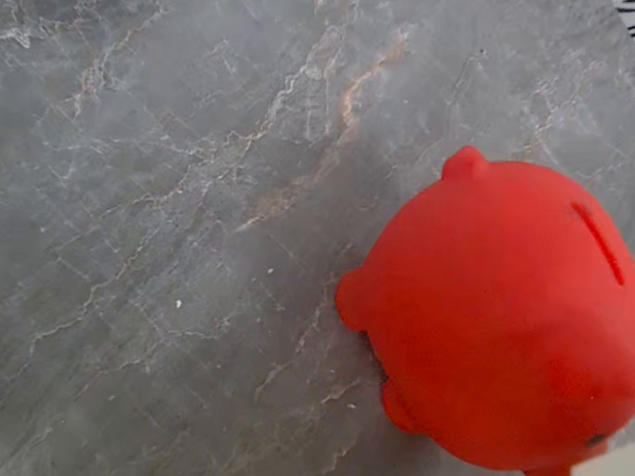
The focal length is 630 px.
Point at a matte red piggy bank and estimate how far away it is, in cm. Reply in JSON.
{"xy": [518, 323], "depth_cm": 21.1}
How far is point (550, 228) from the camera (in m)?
0.218
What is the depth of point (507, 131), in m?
0.394
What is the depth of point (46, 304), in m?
0.224
